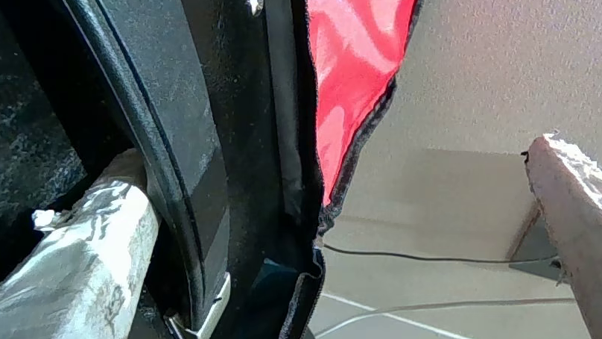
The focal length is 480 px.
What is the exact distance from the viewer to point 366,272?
675 mm

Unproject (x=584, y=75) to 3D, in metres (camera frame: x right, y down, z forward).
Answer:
(0.225, -0.074, 0.373)

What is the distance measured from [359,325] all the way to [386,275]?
5.88 inches

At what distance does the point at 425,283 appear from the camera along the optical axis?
24.83 inches

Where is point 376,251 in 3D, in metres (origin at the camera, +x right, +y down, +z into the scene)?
(0.101, 0.109, 0.632)

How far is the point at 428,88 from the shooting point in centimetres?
44.1

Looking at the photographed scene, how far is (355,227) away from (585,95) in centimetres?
31.6

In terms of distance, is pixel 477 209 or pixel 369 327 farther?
pixel 369 327

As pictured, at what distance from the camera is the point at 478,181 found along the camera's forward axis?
1.573 ft

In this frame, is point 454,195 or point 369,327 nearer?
point 454,195

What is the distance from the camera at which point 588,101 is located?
38.5cm

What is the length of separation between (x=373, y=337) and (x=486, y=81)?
0.480m

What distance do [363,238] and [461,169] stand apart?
7.48 inches

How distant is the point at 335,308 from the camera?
0.761 metres

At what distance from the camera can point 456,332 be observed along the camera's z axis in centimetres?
67.7

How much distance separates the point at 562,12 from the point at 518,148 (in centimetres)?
13.1

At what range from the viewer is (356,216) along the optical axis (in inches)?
23.81

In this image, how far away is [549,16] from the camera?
1.164 feet

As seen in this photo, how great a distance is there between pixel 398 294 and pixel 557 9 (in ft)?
1.451

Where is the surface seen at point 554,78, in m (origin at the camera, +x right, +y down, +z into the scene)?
(0.207, -0.073, 0.383)
